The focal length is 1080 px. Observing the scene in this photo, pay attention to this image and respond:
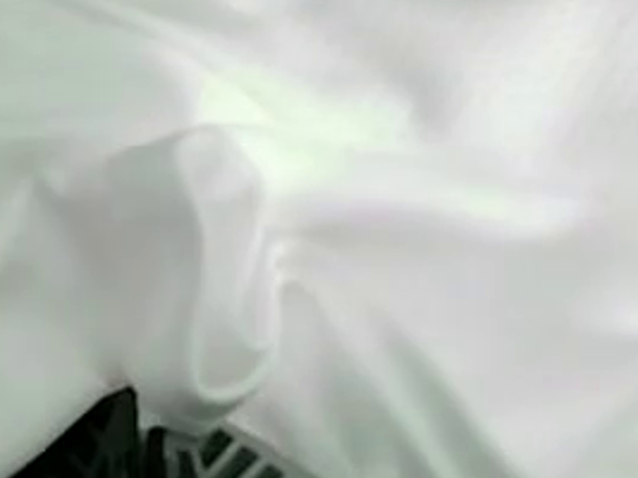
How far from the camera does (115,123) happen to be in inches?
5.41

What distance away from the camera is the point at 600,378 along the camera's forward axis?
16.4 cm

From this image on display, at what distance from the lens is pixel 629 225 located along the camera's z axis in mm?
157

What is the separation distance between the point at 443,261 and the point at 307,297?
0.064 ft

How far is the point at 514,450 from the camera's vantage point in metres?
0.166

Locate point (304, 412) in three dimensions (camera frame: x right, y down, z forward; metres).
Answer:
(-0.002, 0.025, 0.159)

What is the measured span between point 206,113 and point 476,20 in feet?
0.118

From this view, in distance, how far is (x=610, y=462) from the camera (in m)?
0.169

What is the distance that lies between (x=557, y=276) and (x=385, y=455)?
1.41 inches

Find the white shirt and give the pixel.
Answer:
(223, 240)

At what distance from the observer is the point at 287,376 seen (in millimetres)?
158

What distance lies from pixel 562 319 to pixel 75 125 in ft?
0.242

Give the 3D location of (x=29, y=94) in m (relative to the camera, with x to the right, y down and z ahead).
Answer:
(-0.036, -0.018, 0.134)

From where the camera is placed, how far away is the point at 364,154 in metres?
0.146

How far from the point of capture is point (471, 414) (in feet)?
0.534
